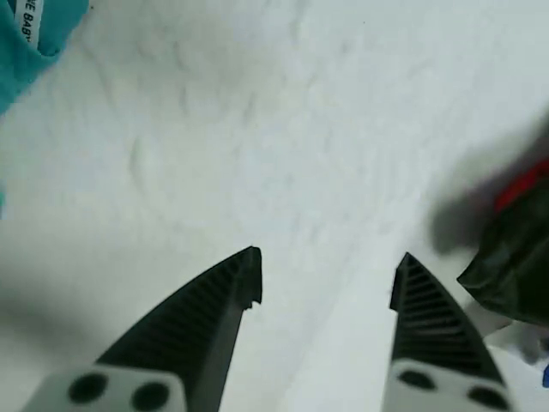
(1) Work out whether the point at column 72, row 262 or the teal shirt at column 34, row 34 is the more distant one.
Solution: the point at column 72, row 262
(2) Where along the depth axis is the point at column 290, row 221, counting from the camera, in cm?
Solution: 21.7 centimeters
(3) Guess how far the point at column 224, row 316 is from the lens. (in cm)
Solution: 10.0 centimeters
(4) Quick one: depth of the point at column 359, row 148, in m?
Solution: 0.211 meters
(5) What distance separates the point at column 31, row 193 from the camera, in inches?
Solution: 8.0 inches
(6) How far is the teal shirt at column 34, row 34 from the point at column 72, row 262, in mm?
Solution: 115 millimeters
